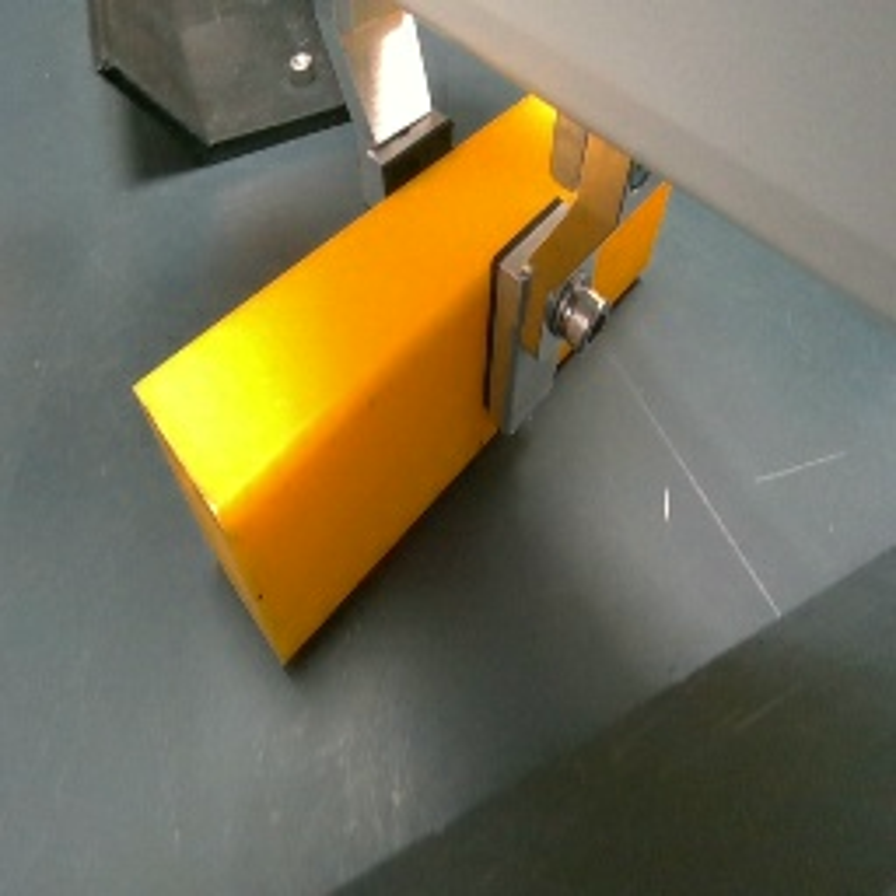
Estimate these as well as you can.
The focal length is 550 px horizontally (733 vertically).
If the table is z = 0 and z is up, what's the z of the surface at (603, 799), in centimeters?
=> 1.8
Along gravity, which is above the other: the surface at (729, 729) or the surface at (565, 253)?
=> surface at (565, 253)
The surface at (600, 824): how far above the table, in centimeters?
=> 2.1
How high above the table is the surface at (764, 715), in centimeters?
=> 2.2
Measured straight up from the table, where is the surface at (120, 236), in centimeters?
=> 0.0
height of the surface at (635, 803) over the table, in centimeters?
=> 2.2
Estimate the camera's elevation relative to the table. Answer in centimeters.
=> 12.6
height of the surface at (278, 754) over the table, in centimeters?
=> 0.0
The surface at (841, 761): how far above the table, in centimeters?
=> 3.3
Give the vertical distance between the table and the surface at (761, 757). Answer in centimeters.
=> 2.7
